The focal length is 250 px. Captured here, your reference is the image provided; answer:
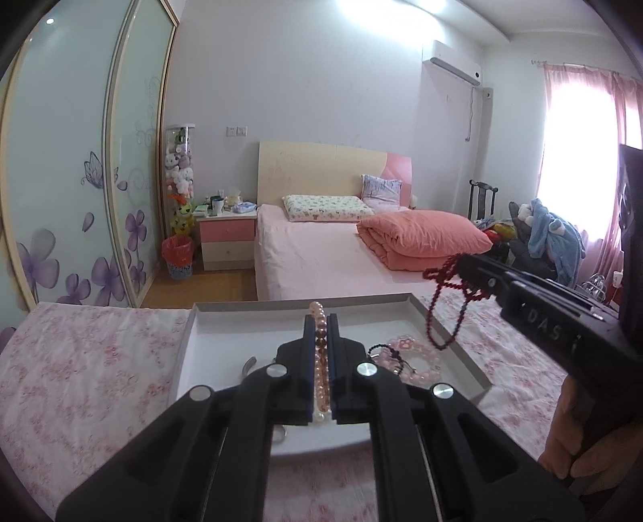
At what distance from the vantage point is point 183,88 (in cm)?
144.9

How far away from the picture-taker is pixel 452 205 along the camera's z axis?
106.46 inches

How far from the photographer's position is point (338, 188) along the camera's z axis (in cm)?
215.7

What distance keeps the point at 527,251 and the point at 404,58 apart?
7.145ft

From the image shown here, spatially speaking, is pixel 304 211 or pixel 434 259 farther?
pixel 304 211

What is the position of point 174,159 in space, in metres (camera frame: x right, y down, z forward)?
(-1.126, -0.787, 1.536)

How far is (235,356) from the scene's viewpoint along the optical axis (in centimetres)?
26.7

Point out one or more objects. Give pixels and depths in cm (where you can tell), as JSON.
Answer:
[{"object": "pink bed", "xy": [322, 257], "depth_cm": 127.7}, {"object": "pink bead bracelet", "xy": [418, 357]}, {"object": "pink pearl necklace", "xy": [320, 345]}, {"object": "shallow white tray", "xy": [257, 317], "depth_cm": 32.0}, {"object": "wardrobe", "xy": [80, 161]}, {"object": "folded orange quilt", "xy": [422, 237], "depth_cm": 115.2}]

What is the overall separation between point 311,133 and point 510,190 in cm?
224.0

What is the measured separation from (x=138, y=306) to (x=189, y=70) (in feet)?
6.32

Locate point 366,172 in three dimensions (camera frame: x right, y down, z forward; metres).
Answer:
(0.422, -0.830, 2.161)

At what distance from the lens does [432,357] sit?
279mm

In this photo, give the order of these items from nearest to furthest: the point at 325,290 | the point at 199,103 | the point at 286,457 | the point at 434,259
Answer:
1. the point at 286,457
2. the point at 325,290
3. the point at 434,259
4. the point at 199,103

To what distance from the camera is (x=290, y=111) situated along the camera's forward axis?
1.82 m

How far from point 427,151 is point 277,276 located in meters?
2.23

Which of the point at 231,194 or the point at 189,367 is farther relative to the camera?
the point at 231,194

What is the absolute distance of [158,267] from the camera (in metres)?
1.74

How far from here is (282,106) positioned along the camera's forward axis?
5.854ft
